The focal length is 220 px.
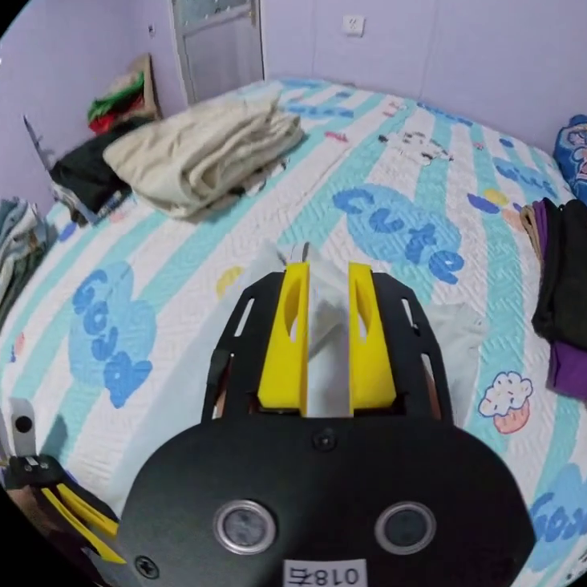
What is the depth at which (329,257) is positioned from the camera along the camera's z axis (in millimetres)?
291

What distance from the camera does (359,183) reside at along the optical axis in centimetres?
36.4

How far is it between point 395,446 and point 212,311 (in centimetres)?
25.5

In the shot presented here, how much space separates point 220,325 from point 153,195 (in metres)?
0.265

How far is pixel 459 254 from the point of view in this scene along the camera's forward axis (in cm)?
26.9

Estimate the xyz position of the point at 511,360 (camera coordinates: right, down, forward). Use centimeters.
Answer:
(25.3, 9.1, 18.2)

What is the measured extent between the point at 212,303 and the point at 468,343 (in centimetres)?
30.6

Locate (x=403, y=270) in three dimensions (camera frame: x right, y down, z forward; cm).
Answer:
(14.3, -2.8, 27.0)

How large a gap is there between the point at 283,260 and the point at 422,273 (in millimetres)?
185

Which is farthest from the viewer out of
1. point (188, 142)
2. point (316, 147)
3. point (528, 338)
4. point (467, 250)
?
point (316, 147)

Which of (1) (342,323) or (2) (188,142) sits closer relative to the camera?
(1) (342,323)

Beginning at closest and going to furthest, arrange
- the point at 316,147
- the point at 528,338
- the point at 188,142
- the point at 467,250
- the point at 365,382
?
the point at 365,382
the point at 528,338
the point at 467,250
the point at 188,142
the point at 316,147

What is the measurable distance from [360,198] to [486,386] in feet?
1.084

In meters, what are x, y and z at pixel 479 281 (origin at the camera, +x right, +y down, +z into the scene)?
(0.254, -0.011, 0.242)

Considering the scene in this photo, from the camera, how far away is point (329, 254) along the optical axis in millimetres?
292

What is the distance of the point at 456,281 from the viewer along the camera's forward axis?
25.0cm

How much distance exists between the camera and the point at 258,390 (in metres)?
0.067

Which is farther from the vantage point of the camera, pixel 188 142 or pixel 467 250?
pixel 188 142

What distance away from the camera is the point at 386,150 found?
430mm

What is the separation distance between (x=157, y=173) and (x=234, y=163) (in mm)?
140

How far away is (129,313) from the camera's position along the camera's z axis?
0.282 meters

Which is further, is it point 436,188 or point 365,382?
point 436,188

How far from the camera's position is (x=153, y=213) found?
38.5cm
